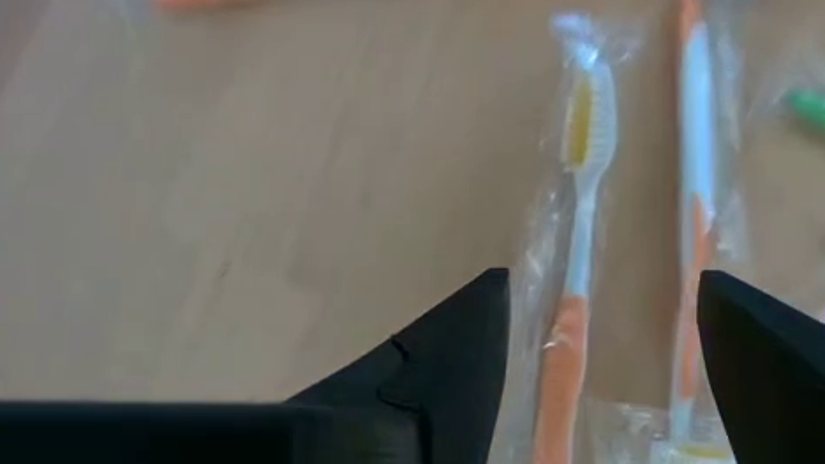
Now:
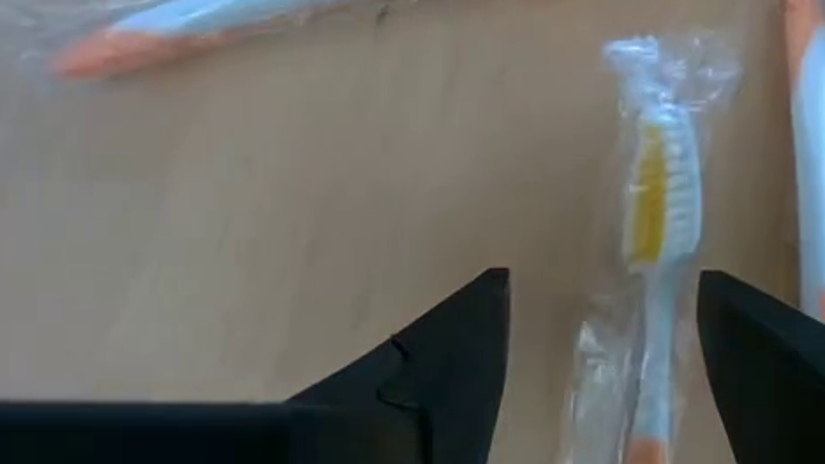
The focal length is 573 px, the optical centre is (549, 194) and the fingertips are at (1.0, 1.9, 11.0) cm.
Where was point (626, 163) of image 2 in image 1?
[565, 95]
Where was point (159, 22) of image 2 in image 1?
out of view
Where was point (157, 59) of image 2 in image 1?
[230, 0]
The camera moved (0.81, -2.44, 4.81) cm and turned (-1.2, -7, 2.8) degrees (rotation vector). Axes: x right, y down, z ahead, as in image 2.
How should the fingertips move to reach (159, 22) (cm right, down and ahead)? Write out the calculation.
Match in image 1: out of view, so can't triangulate
Depth: about 10.4 cm
Right of the camera = (x - centre x) * depth / focal length = (159 - 549) * 10.4 / 573 = -7.1 cm
Down from the camera = (y - centre y) * depth / focal length = (22 - 194) * 10.4 / 573 = -3.1 cm
Offset = (right, down, depth) - fingertips = (-7.1, -3.1, 10.4) - (1.0, 1.9, 11.0) = (-8.1, -5.0, -0.6) cm
Between the fingers? no
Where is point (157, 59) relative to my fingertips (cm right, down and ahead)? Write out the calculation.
Match in image 1: (230, 0)
Lens distortion: small
Without the rotation = (230, 0) rotated by (1.2, 7, -2.8) degrees = (306, 12)
Disparity in x = 306 - 157 = 149 px
Pixels from centre = 306 - 549 = -243 px
Depth = (focal length * move right - pixels from centre * move ahead) / disparity = (573 * 0.81 - (-243) * 4.81) / 149 = (464.13 - (-1168.83)) / 149 = 1632.96 / 149 = 11.0 cm
Right of the camera = (x - centre x) * depth / focal length = (157 - 549) * 11.0 / 573 = -7.5 cm
Down from the camera = (y - centre y) * depth / focal length = (59 - 194) * 11.0 / 573 = -2.6 cm
Offset = (right, down, depth) - fingertips = (-7.5, -2.6, 11.0) - (1.0, 1.9, 11.0) = (-8.5, -4.5, 0.0) cm
Between the fingers? no
